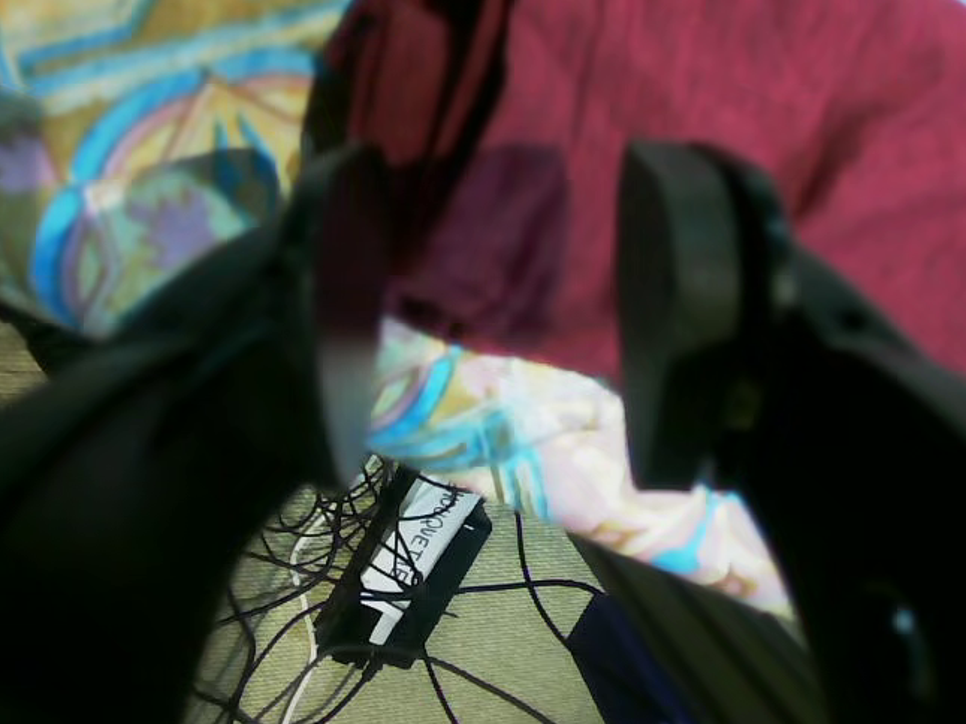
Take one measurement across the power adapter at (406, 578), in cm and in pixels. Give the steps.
True size ≈ 13.1 cm
Edges: (353, 554), (450, 598)
Size in the image = sqrt((450 - 353)^2 + (598 - 554)^2) = 107 px
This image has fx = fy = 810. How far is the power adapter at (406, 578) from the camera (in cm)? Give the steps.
Distance from the camera = focal length * true size / size in the image = 810 * 13.1 / 107 = 99.2 cm
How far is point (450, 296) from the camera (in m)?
0.161
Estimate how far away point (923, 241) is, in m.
0.190
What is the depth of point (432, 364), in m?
0.178
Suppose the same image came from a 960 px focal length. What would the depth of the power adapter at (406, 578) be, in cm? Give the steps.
Distance from the camera = focal length * true size / size in the image = 960 * 13.1 / 107 = 117.5 cm
